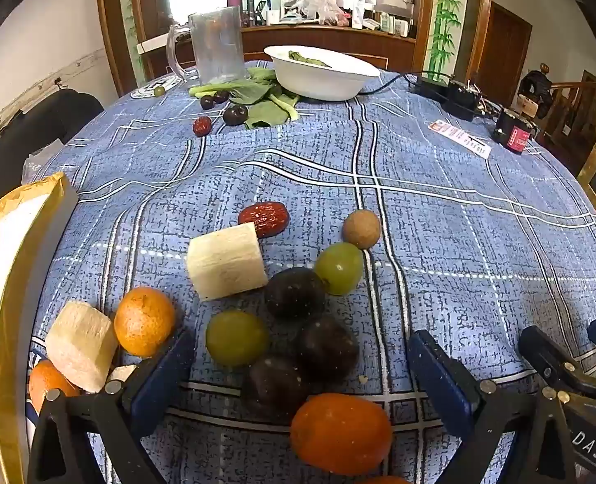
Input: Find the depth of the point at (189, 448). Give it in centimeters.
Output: 7.5
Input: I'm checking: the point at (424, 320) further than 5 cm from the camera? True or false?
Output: True
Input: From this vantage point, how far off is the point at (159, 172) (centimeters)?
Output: 19.7
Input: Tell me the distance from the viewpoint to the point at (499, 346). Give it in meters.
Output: 0.096
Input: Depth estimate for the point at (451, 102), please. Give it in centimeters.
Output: 29.9
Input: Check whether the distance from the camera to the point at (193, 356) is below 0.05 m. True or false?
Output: False
